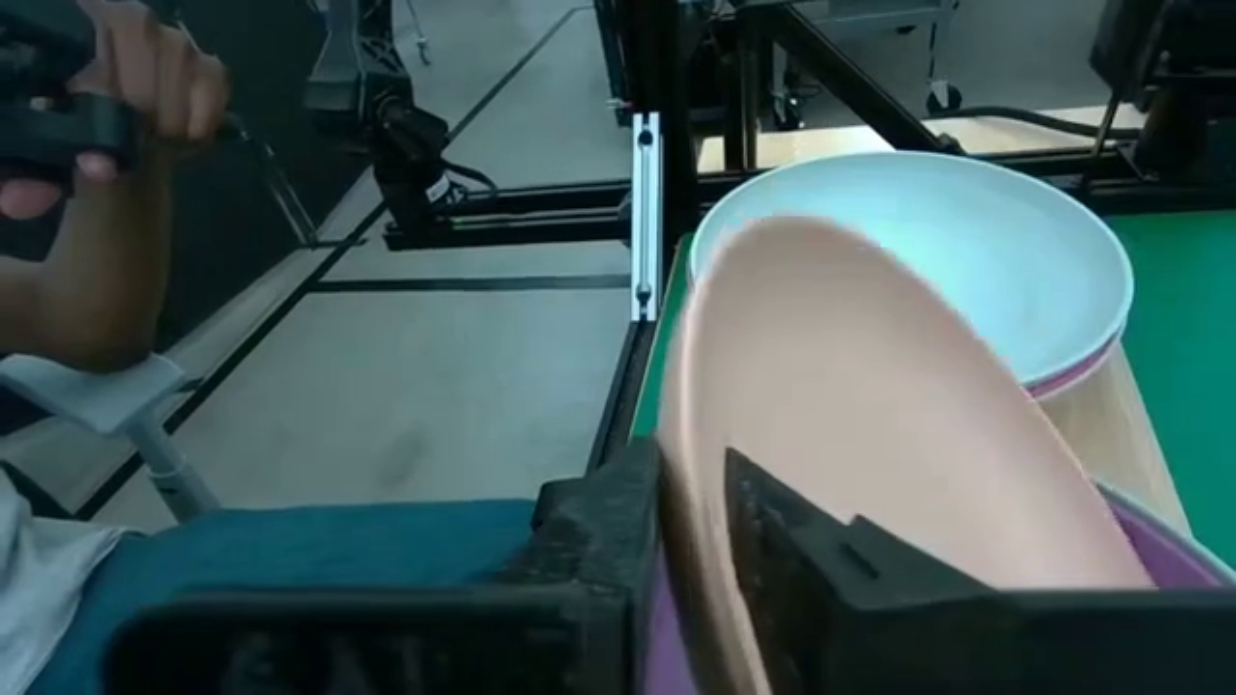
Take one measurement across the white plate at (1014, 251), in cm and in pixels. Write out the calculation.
Actual size ≈ 18.1 cm
Opposite edges: (739, 187), (1127, 312)
Apparent size = √((1127 − 739)² + (312 − 187)²) = 408 px
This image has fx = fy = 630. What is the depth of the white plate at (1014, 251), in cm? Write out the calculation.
Distance from the camera = focal length × actual size ÷ apparent size = 630 × 18.1 ÷ 408 = 27.9 cm
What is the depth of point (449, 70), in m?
3.675
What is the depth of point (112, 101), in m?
0.306
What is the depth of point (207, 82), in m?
0.339
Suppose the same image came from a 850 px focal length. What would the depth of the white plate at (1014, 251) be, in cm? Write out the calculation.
Distance from the camera = focal length × actual size ÷ apparent size = 850 × 18.1 ÷ 408 = 37.7 cm
